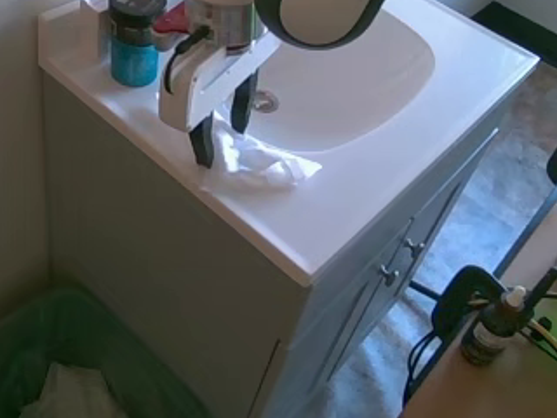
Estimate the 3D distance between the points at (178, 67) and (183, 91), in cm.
2.4
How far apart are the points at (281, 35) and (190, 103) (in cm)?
14.0
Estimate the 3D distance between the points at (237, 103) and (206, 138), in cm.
8.8
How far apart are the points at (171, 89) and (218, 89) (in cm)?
6.9
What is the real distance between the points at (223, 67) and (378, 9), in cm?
20.5
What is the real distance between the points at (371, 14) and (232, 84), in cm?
22.2
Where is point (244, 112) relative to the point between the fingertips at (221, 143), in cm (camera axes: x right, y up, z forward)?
2.7, 3.8, 0.2
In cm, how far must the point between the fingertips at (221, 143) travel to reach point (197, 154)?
5.0
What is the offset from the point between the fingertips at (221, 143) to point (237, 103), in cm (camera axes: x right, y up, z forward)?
1.9, 4.8, 0.1
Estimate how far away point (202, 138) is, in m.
0.76
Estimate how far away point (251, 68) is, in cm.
77.1
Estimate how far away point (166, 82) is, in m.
0.67
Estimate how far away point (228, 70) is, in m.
0.72
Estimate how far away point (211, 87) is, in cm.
70.7
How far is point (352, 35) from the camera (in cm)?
56.6
